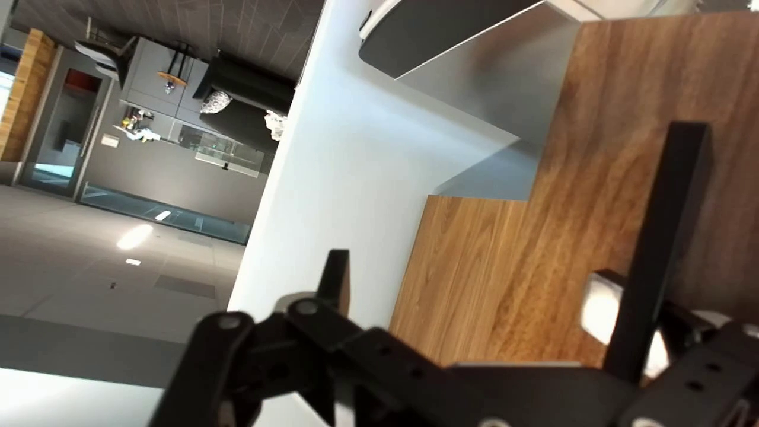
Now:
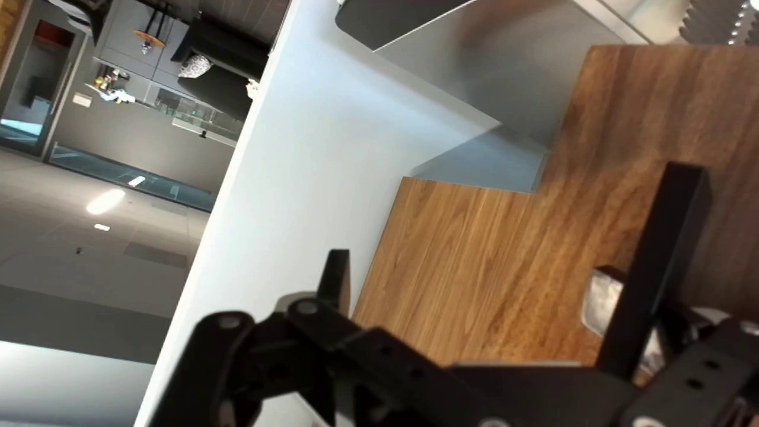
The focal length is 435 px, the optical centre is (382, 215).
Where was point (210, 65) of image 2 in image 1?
[229, 100]
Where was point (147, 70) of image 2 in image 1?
[170, 109]
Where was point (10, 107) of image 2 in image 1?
[43, 151]
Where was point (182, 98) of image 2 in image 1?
[204, 133]
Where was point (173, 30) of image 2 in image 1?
[193, 69]
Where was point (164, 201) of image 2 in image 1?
[190, 233]
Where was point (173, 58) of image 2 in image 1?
[195, 95]
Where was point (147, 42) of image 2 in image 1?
[170, 83]
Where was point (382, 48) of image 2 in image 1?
[403, 76]
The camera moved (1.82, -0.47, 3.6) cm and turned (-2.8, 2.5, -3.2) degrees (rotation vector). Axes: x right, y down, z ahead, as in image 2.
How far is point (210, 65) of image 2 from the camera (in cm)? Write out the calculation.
Same point in image 1: (229, 100)
Lens distortion: small
Without the rotation = (229, 100) rotated by (2.8, -2.5, 3.2) degrees = (212, 66)
Disparity in x = 212 - 210 = 2 px, too small to triangulate
Depth ≈ 538.4 cm
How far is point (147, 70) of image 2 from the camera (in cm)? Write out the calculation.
Same point in image 1: (170, 109)
Lens distortion: small
Without the rotation = (170, 109) rotated by (2.8, -2.5, 3.2) degrees = (150, 71)
Disparity in x = 150 - 147 = 3 px, too small to triangulate
Depth ≈ 546.3 cm
